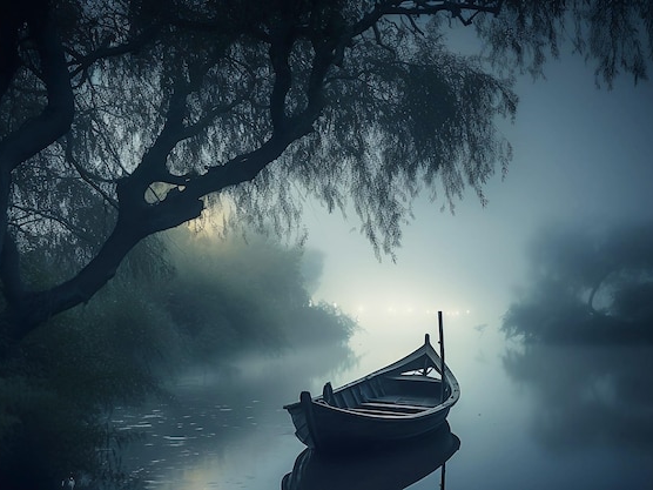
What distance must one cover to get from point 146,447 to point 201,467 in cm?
156

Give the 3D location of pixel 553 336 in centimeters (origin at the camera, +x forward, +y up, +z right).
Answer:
(3962, -492, 1221)

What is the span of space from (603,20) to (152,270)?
8260mm

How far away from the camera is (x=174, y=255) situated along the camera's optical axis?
2441cm

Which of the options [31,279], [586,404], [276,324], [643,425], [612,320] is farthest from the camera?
[612,320]

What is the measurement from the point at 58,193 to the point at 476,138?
22.9 ft

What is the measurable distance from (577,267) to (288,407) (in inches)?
1187

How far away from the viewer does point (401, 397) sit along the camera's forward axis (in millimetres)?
16316

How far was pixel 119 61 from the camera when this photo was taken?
36.8 feet

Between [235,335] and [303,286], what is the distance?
52.6ft

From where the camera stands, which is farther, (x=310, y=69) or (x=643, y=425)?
(x=643, y=425)

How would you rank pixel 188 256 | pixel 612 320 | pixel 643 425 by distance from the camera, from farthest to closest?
pixel 612 320
pixel 188 256
pixel 643 425

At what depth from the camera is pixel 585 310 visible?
38.2m

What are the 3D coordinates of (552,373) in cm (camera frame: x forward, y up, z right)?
(2762, -480, 847)

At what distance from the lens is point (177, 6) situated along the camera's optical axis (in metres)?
9.38

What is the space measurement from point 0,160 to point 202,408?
10.1 meters

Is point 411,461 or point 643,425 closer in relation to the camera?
point 411,461

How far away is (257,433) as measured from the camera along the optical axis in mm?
14781

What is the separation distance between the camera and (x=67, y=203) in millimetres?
12394

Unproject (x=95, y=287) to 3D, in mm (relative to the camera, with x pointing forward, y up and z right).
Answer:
(9964, -579, -3159)

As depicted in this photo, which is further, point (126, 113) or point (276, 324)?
point (276, 324)

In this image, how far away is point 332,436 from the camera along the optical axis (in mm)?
11231

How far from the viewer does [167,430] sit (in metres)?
14.2
